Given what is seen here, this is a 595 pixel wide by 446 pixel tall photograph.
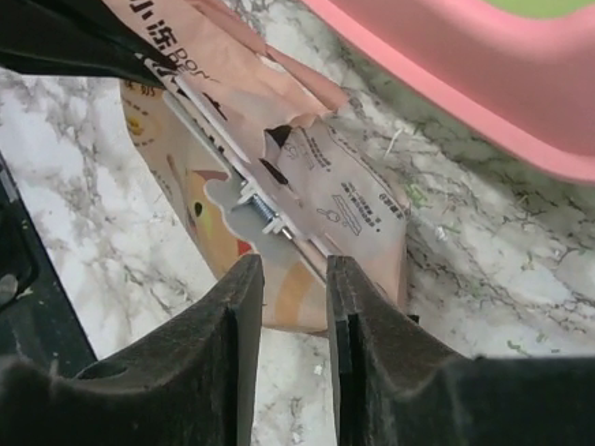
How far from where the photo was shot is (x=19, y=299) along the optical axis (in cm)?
54.1

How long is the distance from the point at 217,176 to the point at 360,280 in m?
0.169

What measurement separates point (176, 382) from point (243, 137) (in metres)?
0.207

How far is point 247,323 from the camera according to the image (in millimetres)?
124

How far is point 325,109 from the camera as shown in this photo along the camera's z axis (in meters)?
0.315

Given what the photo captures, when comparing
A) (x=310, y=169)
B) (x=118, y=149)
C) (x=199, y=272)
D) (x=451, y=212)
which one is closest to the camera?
(x=310, y=169)

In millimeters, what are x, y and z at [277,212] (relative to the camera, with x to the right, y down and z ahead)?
(-9, -5, 241)

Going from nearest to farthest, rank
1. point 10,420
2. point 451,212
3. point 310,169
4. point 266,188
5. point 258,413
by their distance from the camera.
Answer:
1. point 10,420
2. point 266,188
3. point 310,169
4. point 451,212
5. point 258,413

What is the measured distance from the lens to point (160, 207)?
0.485m

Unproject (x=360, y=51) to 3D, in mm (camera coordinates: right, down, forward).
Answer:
(40, -107, 330)

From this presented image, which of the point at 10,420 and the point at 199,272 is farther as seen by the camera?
the point at 199,272

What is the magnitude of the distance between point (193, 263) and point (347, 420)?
35.5 cm

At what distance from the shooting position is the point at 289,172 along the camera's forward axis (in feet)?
0.918

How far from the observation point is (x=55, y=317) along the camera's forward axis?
510 mm

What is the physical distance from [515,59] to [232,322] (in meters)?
0.181

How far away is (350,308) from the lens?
0.338 feet

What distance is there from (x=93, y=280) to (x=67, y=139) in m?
0.175

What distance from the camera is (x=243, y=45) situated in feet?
1.033

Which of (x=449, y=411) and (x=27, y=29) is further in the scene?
(x=27, y=29)

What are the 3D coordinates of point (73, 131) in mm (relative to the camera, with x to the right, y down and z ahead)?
(-241, -98, 580)

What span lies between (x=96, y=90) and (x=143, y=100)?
325 millimetres

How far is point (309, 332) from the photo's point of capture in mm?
281

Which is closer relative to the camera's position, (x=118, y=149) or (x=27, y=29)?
(x=27, y=29)
